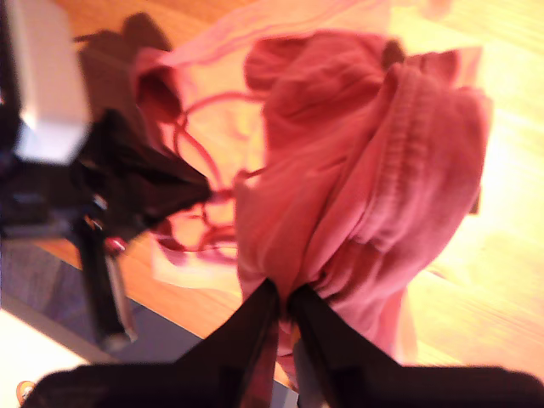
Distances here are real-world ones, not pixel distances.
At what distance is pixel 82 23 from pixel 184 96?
0.10 metres

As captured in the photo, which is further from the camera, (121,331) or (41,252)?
(41,252)

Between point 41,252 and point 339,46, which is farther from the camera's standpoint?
point 41,252

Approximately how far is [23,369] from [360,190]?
0.42 metres

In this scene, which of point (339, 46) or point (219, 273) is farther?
point (219, 273)

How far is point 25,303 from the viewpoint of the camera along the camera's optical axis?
0.37 m

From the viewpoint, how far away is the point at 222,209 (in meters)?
0.29

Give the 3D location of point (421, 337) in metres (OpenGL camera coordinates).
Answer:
(0.100, -0.093, -0.270)

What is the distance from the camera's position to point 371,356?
0.265ft

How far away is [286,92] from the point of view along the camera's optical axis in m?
0.25

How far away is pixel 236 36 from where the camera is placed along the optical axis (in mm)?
265

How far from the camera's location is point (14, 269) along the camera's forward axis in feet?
1.20

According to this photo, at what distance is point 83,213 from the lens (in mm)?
196

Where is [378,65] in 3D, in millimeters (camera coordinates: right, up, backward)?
(63, 87, -243)

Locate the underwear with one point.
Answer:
(366,170)

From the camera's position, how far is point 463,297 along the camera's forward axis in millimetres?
257

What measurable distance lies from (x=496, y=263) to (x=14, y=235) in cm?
27.4
